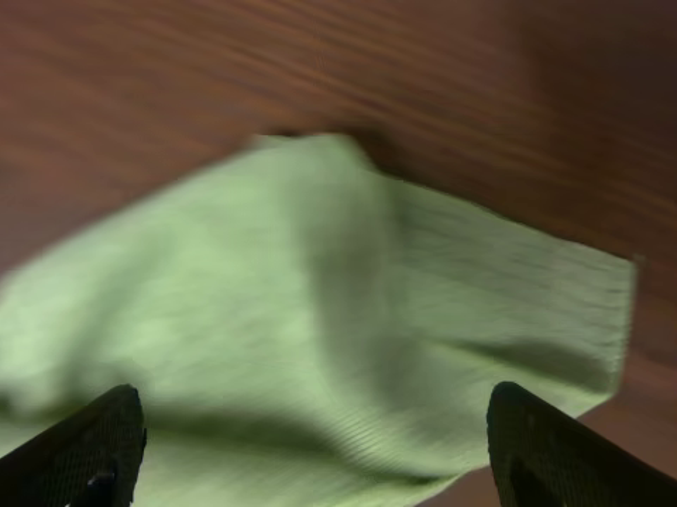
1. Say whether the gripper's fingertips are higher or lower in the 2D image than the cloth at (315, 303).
lower
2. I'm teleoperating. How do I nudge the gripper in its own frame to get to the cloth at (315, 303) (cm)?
right by 0.2; down by 3.1; forward by 9.9
